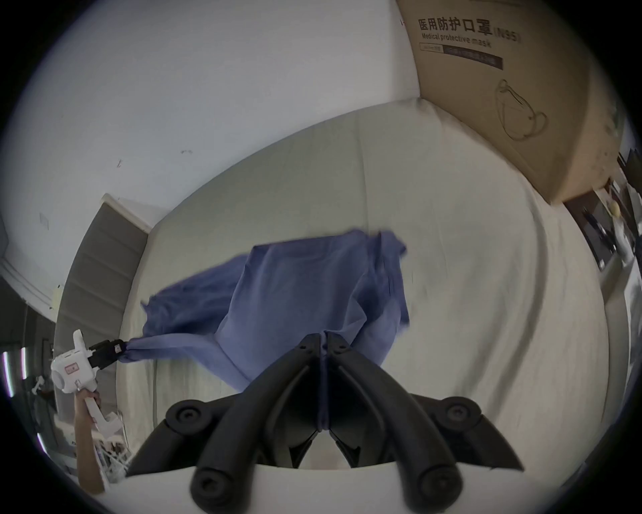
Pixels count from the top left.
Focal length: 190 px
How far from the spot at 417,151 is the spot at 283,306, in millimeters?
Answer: 400 millimeters.
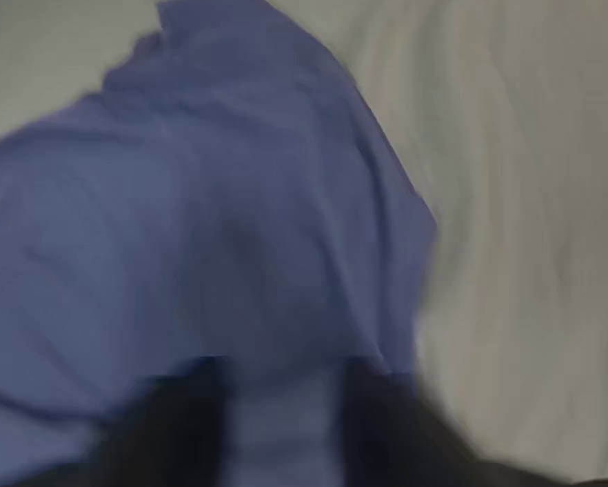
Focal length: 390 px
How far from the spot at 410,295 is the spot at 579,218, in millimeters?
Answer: 115 millimeters.
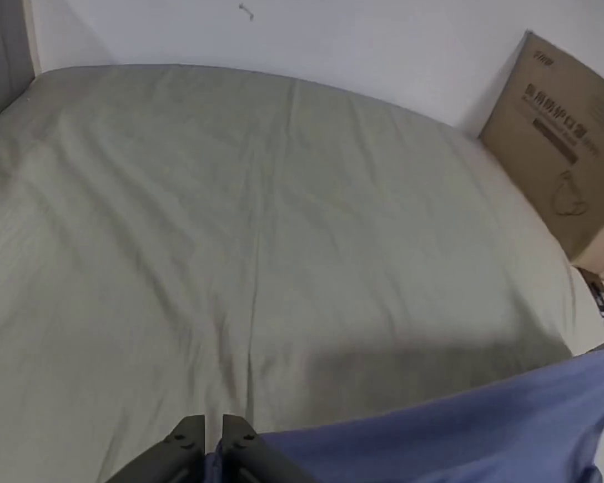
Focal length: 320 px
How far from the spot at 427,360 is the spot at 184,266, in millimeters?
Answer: 279 millimeters.
